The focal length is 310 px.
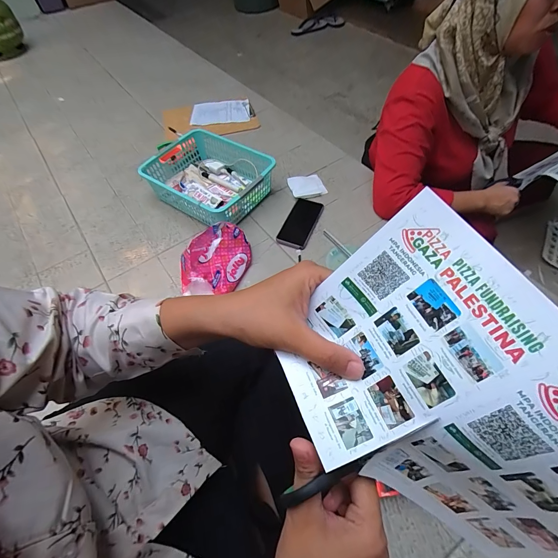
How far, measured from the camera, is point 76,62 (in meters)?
1.136

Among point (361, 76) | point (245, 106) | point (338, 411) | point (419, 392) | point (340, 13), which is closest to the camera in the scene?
point (419, 392)

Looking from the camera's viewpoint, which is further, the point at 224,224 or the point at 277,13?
the point at 277,13

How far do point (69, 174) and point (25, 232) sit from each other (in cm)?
22.5

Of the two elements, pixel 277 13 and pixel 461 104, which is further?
pixel 277 13

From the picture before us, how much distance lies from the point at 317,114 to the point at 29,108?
3.663 feet

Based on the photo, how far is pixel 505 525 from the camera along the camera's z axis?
6.97 inches

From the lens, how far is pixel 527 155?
0.907 metres

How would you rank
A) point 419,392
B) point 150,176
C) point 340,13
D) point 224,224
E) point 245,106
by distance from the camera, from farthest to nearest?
point 340,13 > point 245,106 > point 150,176 > point 224,224 > point 419,392

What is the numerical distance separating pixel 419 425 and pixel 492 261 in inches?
3.80

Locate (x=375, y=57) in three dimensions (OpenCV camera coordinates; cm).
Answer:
(46.5, -107.2, 151.6)

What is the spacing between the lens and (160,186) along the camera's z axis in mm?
810

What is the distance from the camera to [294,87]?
1.493 m

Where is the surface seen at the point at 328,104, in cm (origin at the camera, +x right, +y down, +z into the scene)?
(23.6, -84.0, 149.9)

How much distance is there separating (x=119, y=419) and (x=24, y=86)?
48.29 inches

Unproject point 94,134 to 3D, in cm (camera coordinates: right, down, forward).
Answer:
(-61.5, -48.0, 102.4)

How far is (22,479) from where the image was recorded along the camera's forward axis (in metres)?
0.201

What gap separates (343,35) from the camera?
5.253ft

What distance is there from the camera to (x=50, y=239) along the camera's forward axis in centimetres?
77.1

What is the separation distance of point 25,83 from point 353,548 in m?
1.477

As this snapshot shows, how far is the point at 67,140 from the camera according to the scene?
99.7 centimetres

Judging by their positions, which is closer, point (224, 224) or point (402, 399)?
point (402, 399)

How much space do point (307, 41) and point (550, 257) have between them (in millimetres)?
1566
